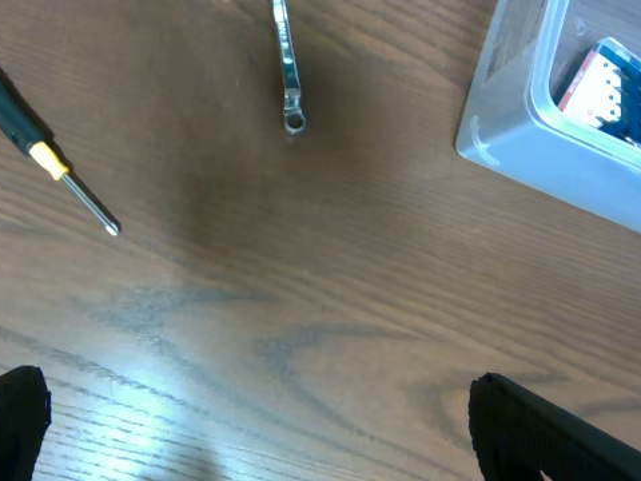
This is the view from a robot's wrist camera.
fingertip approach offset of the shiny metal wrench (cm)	23
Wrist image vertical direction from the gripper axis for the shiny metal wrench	up
